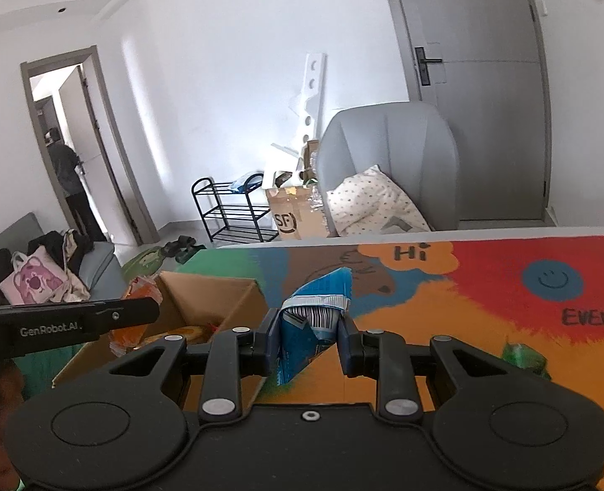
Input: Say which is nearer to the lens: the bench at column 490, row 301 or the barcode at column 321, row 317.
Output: The nearer one is the barcode.
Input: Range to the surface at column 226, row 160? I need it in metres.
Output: Its depth is about 2.300 metres.
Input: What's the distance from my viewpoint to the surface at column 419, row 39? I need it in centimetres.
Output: 139.3 centimetres from the camera.
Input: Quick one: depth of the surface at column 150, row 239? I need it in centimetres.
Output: It's about 282.1 centimetres away.
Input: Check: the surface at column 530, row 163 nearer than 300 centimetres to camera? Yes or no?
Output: yes
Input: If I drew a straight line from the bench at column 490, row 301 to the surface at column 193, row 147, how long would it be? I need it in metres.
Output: Estimated: 2.477 metres.
